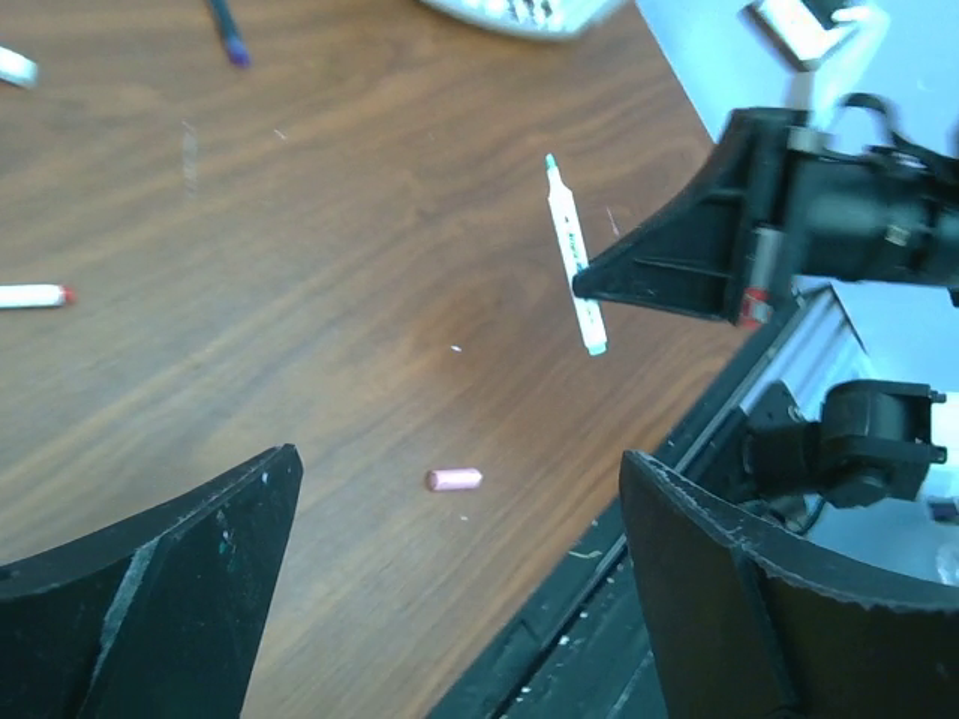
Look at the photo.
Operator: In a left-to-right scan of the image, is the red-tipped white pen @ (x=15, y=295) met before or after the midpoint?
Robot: before
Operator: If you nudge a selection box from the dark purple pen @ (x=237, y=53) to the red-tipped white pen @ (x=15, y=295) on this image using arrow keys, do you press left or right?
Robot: left
